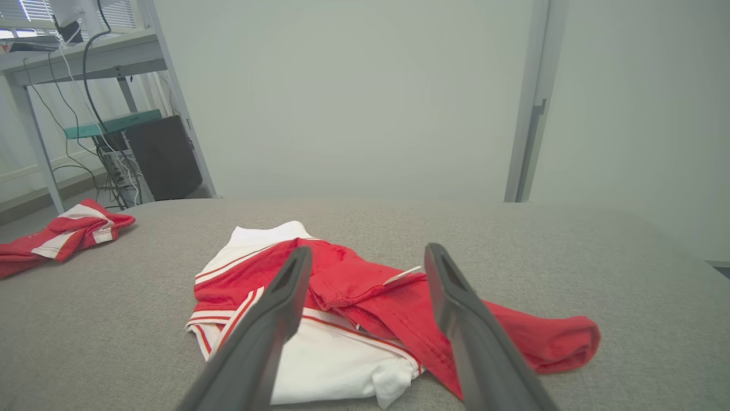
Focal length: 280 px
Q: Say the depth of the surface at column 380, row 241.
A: Depth: 15.3 inches.
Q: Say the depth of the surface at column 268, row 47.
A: Depth: 29.1 inches.
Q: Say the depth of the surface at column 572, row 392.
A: Depth: 8.1 inches.
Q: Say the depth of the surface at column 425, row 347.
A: Depth: 8.5 inches.
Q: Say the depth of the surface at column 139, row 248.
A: Depth: 16.9 inches.
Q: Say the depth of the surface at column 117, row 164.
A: Depth: 56.9 inches.
